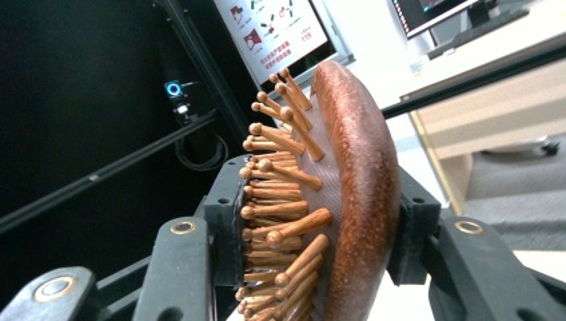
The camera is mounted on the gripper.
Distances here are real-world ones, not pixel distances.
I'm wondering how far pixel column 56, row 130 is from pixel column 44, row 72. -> 0.23 metres
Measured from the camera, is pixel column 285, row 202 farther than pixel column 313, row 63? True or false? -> false
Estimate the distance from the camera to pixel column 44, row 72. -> 1.11 metres
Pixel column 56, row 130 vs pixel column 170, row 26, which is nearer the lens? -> pixel column 56, row 130
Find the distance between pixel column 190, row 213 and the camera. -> 1.43 metres
